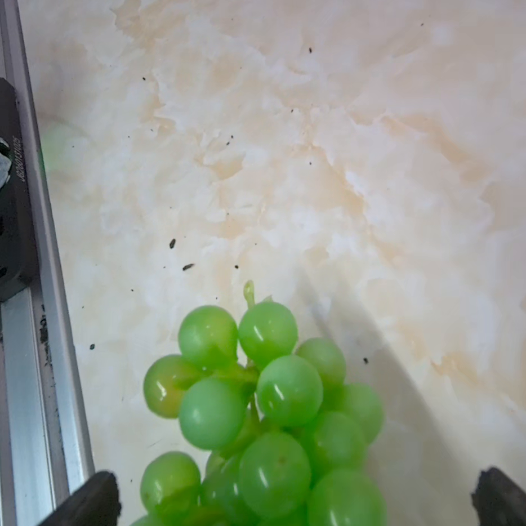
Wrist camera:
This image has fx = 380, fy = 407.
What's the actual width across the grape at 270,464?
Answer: 1.8 cm.
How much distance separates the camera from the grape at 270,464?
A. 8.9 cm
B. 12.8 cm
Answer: A. 8.9 cm
